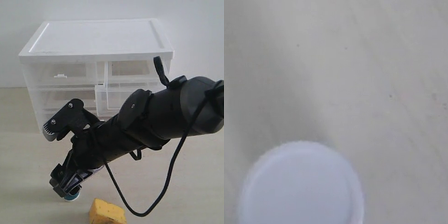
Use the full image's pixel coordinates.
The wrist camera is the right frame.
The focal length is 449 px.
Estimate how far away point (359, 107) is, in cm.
21.2
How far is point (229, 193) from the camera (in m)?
0.196
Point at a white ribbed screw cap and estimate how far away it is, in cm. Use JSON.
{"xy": [302, 207], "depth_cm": 12.5}
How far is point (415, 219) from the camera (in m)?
0.194
